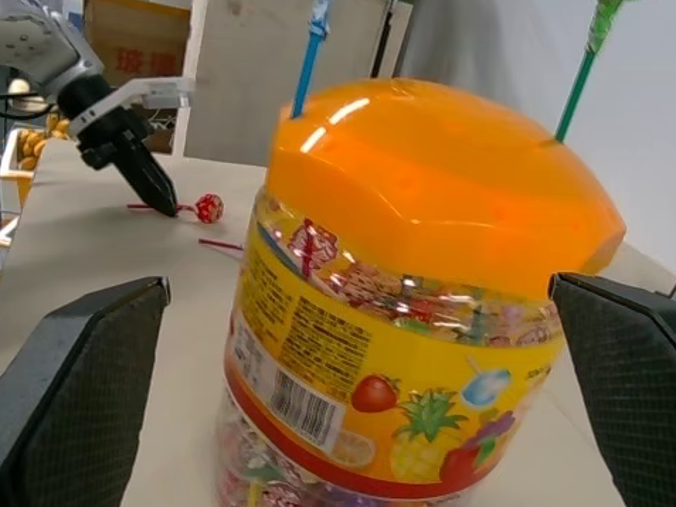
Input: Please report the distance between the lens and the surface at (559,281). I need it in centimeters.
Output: Approximately 10.3 cm.
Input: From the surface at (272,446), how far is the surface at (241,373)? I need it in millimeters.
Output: approx 34 mm
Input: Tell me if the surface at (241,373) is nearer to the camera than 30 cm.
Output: yep
